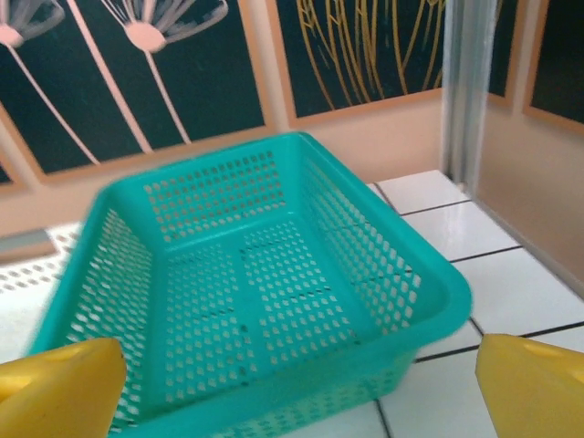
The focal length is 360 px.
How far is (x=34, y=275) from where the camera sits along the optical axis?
42.8cm

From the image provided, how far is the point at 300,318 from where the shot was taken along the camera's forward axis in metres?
0.337

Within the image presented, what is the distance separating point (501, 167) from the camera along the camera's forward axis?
46.5 centimetres

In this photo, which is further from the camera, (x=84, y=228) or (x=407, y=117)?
(x=407, y=117)

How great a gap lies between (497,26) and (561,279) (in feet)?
0.968

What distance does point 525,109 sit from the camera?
40.7 cm

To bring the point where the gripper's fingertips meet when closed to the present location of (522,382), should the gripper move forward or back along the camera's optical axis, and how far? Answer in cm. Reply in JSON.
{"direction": "back", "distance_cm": 1.8}

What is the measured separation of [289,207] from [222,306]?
17.3 centimetres

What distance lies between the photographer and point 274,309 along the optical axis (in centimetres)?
35.4

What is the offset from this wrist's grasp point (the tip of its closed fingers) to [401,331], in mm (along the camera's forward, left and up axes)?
(92, -55, -22)

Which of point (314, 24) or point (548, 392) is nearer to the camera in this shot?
point (548, 392)

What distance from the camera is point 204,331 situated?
0.347 m

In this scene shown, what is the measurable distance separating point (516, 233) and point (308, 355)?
30.7cm

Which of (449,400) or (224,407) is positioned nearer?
(224,407)

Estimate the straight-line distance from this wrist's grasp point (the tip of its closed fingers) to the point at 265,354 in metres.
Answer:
0.234

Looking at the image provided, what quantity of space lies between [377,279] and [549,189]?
248 mm

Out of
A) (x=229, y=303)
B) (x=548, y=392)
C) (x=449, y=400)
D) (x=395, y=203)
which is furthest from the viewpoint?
(x=395, y=203)

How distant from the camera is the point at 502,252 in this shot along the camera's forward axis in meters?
0.368

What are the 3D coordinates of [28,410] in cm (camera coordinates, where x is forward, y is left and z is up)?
(6.3, 4.6, -3.3)

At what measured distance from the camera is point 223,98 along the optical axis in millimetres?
465

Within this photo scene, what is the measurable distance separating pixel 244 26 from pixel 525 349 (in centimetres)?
44.7

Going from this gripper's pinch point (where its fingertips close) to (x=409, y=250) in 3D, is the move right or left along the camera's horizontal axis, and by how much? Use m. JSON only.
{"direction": "right", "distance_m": 0.077}

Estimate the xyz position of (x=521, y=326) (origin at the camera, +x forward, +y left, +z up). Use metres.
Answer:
(0.293, -0.188, -0.085)

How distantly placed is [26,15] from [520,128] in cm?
57.1

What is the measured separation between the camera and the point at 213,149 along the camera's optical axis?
0.498 metres

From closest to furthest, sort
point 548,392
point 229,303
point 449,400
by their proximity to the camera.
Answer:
point 548,392, point 449,400, point 229,303

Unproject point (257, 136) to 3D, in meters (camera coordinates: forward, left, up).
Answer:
(0.497, 0.047, 0.119)
